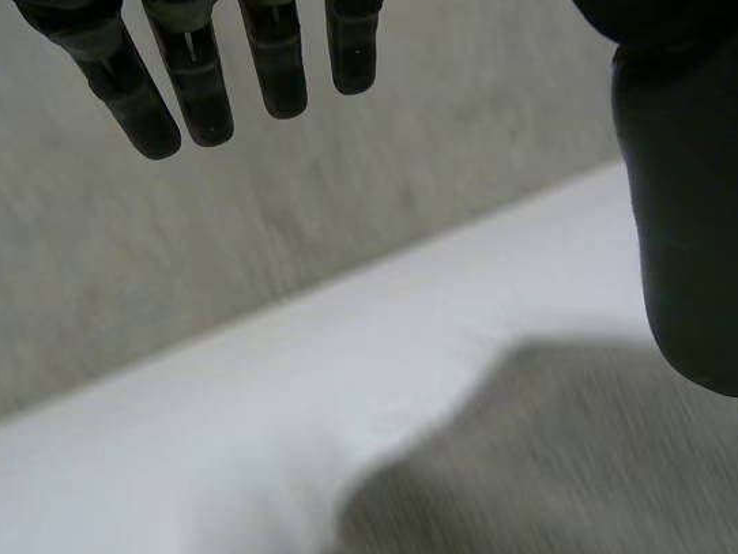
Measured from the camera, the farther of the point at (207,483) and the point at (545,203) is the point at (545,203).
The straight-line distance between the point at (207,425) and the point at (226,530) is 0.143 meters.
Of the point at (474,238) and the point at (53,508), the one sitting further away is the point at (474,238).
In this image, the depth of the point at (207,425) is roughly 0.472 meters.
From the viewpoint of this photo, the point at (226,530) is 0.343 meters away.
